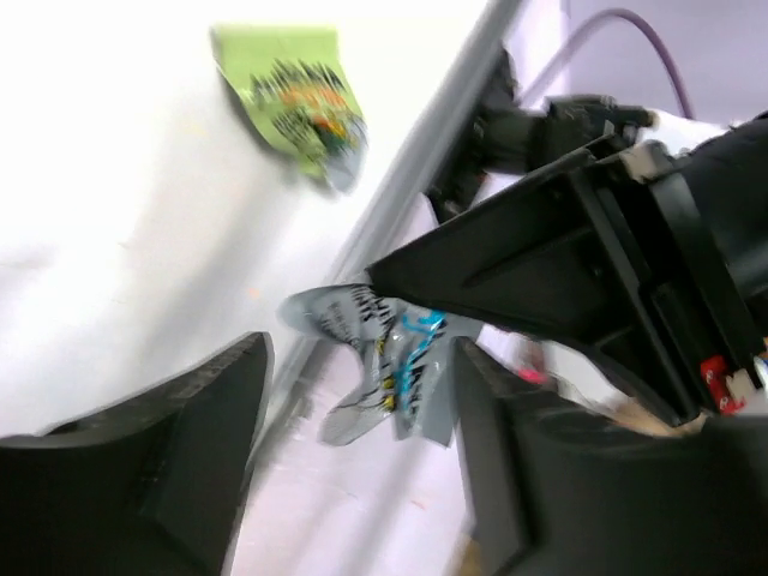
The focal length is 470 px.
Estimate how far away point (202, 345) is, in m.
0.25
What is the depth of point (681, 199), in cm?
14.4
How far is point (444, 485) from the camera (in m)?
0.65
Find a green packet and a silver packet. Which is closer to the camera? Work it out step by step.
Green packet: at (300, 102), depth ≈ 24.7 cm
Silver packet: at (375, 366), depth ≈ 18.2 cm
Depths: 18.2 < 24.7
Closer: silver packet
